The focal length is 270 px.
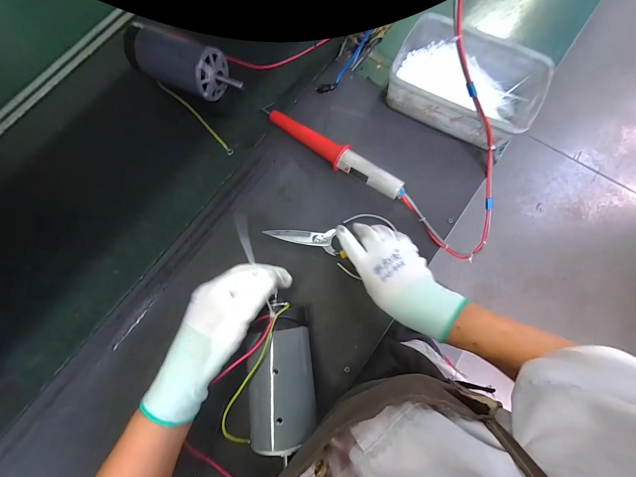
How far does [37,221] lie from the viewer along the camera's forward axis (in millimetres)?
470

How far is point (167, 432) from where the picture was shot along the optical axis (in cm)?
23.6

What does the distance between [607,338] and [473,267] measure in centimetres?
56.9

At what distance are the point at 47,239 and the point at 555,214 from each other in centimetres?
172.9

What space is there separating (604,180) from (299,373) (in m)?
1.74

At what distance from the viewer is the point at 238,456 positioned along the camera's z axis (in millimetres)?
378

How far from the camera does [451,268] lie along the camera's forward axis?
1.19m

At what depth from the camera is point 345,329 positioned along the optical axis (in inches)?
15.59

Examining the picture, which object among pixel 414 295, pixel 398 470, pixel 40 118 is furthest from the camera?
pixel 40 118

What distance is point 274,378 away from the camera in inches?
12.89

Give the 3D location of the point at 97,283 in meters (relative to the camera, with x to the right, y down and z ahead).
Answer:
(-0.344, 0.071, 0.418)

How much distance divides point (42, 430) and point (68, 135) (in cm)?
48.2

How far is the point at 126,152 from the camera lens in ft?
1.71

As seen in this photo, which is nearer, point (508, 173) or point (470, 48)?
point (470, 48)

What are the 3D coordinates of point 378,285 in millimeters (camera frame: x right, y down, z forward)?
(76, 59, 338)

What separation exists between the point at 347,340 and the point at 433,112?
1.246ft

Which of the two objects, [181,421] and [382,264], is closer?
[181,421]

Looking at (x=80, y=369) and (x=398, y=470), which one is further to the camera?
(x=80, y=369)

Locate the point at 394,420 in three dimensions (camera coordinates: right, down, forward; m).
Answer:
(0.057, 0.136, 0.199)

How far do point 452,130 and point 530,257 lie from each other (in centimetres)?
101.5

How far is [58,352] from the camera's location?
39.2 centimetres

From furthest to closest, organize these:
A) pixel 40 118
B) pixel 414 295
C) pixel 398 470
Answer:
1. pixel 40 118
2. pixel 414 295
3. pixel 398 470

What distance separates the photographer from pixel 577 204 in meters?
1.24
